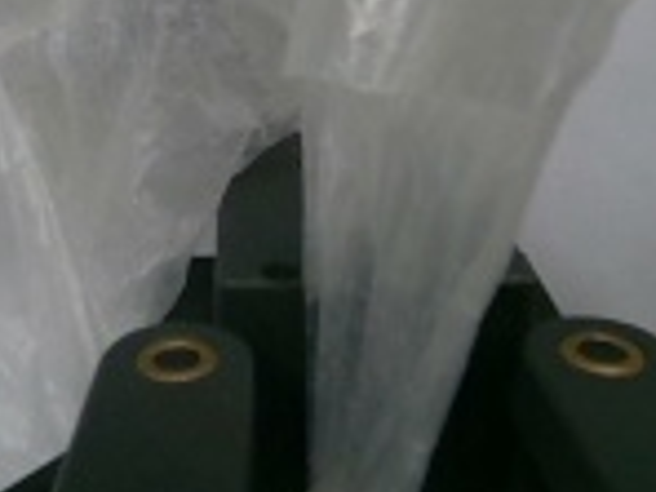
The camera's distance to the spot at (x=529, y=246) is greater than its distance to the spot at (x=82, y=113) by 3.4 cm.
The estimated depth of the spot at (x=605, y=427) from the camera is 6.7 cm.
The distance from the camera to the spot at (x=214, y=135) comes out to 10.5 cm.
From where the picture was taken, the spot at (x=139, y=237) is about 10.3 cm away.
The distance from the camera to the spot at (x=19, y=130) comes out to 11.2 cm.
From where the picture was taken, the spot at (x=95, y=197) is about 10.7 cm away.
